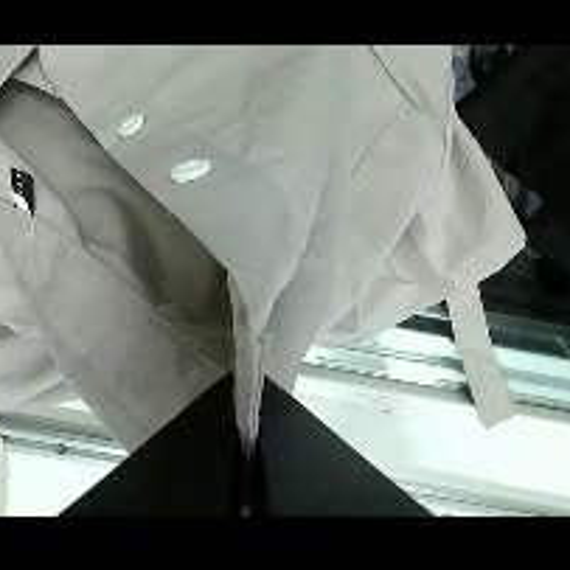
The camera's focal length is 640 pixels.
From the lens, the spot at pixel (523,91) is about 15 in away.
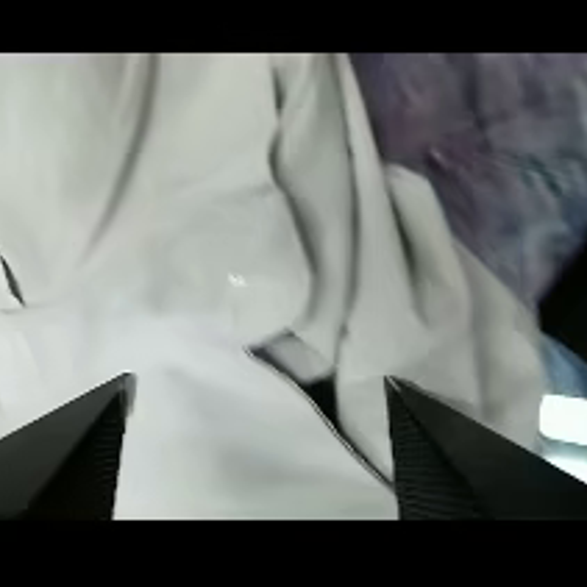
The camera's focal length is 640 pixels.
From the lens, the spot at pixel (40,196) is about 9 in away.
